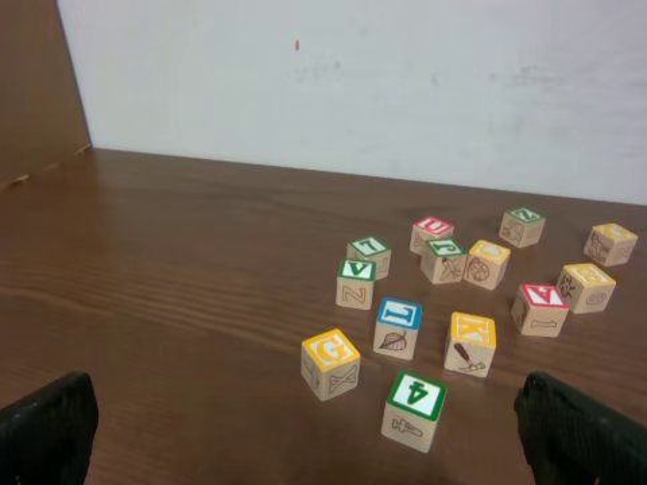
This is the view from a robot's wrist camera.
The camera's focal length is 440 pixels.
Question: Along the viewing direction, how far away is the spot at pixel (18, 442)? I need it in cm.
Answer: 6.8 centimetres.

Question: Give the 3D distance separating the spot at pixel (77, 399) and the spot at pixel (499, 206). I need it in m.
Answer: 0.544 metres.

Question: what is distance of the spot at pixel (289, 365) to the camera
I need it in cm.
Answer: 31.9 centimetres.

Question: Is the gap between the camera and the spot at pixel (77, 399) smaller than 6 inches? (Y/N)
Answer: Y.

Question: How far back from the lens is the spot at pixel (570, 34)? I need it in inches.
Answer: 19.6 inches.

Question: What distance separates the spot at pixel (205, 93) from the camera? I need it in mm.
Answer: 622 millimetres.

